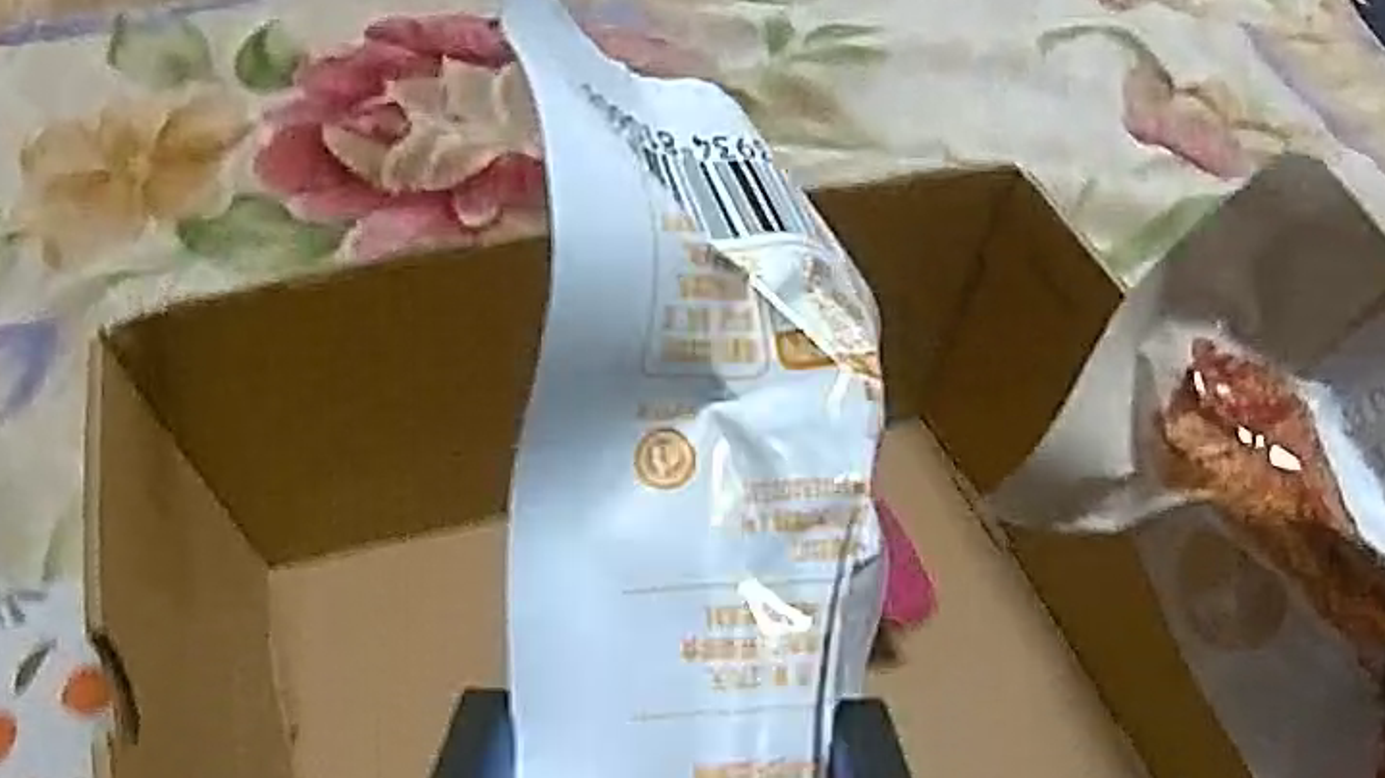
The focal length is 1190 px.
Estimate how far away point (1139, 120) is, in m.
0.70
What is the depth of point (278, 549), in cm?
40.8
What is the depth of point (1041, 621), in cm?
41.7
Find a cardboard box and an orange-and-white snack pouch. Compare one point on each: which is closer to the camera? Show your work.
Cardboard box: pixel (293, 451), depth ≈ 37.6 cm
Orange-and-white snack pouch: pixel (690, 582), depth ≈ 11.8 cm
Depths: 11.8 < 37.6
Closer: orange-and-white snack pouch
